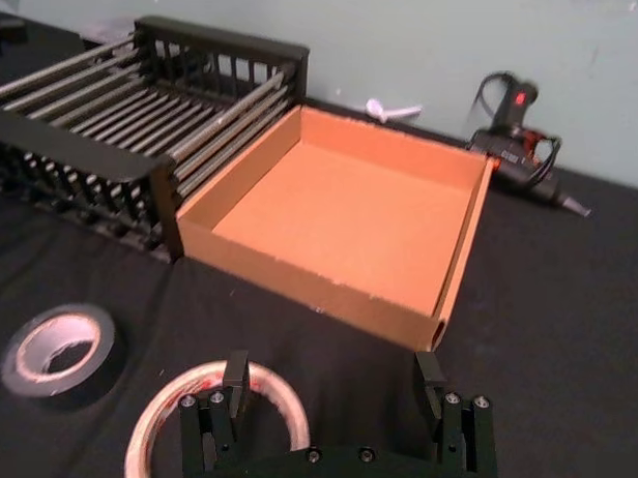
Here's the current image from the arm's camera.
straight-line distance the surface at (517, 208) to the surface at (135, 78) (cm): 44.7
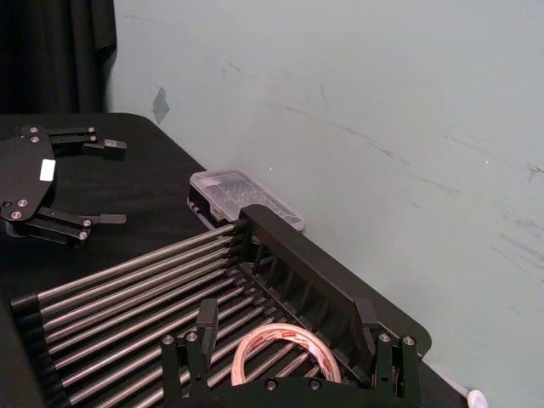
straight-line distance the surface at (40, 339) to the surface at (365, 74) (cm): 36.8
